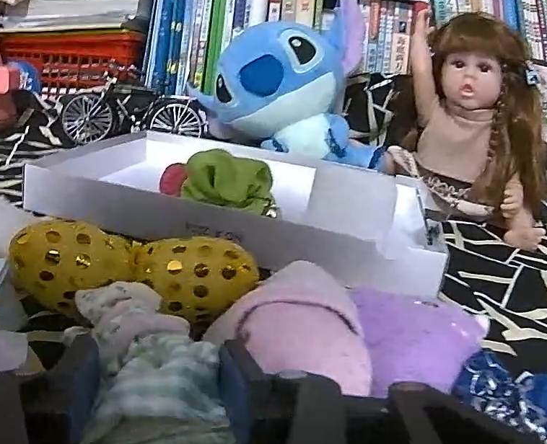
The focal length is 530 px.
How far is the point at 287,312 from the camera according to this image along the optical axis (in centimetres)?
19.4

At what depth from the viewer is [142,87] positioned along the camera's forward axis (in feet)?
2.094

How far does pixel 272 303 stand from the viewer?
7.77 inches

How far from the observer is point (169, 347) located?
130mm

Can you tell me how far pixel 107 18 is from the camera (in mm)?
611

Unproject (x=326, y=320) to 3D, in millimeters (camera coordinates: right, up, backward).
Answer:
(20, -36, -195)

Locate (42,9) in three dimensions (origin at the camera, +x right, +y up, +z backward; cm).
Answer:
(-29.5, 28.7, -62.8)

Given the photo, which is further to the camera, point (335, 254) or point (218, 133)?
point (218, 133)

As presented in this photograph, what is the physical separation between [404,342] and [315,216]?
14.8 cm

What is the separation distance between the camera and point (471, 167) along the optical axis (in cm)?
53.8

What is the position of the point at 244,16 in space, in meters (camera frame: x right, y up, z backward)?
(-0.030, 0.260, -0.649)

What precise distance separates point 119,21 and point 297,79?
0.245m

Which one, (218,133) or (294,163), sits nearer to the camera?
(294,163)

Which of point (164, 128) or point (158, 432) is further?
point (164, 128)

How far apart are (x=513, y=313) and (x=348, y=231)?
12.8cm

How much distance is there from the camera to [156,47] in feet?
2.142

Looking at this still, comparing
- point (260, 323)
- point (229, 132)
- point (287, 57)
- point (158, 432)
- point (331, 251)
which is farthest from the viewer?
point (229, 132)

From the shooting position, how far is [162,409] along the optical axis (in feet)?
0.379

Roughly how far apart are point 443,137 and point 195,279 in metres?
0.412

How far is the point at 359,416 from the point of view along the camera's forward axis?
8.9cm

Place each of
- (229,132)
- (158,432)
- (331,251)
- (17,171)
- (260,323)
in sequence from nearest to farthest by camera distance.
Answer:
(158,432) < (260,323) < (331,251) < (17,171) < (229,132)

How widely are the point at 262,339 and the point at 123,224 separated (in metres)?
0.196

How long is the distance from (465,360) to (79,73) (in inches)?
23.94
